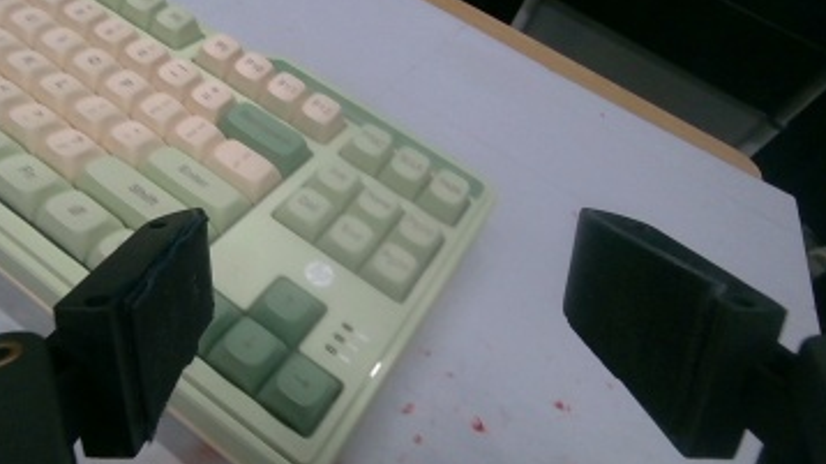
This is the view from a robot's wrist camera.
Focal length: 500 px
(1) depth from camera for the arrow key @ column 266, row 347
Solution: The depth is 14.8 centimeters.
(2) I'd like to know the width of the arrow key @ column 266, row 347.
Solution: It measures about 1.6 centimeters.
